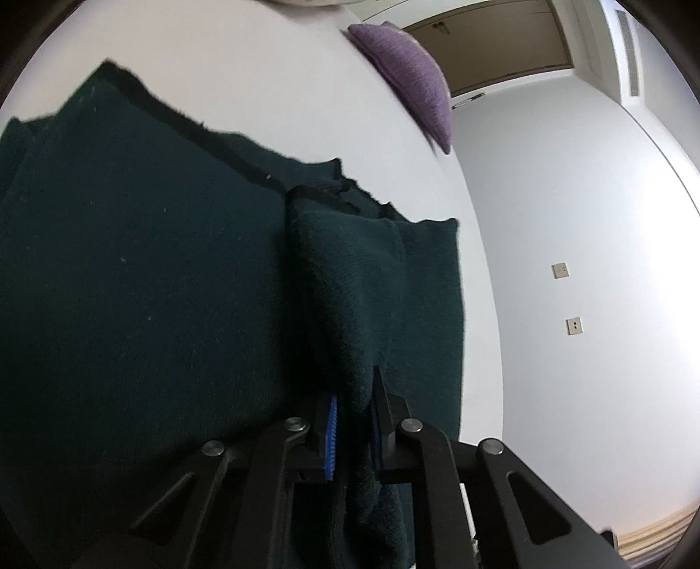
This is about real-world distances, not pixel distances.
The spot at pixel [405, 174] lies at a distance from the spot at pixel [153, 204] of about 37 centimeters.
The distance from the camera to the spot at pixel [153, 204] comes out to 8 centimeters.
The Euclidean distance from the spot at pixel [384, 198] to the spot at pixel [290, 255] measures 20 centimeters.
